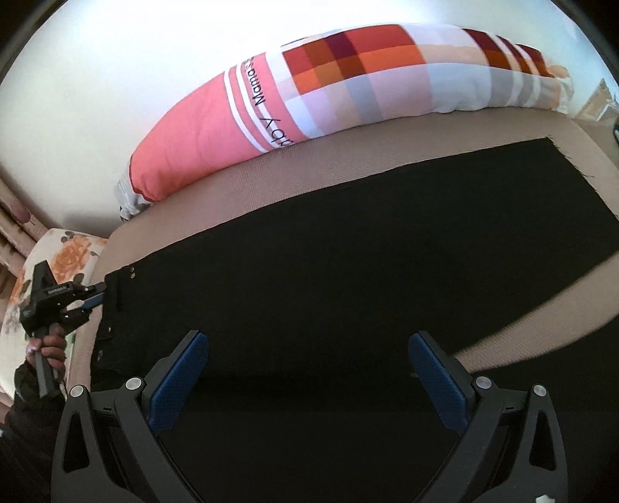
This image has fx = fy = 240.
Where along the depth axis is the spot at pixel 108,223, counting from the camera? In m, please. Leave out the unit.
0.604

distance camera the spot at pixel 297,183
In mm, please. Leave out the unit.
283

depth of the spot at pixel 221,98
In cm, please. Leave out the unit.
27.4

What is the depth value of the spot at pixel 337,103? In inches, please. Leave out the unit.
10.1

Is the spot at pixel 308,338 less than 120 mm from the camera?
No.

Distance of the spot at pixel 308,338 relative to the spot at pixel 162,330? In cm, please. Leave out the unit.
17.1

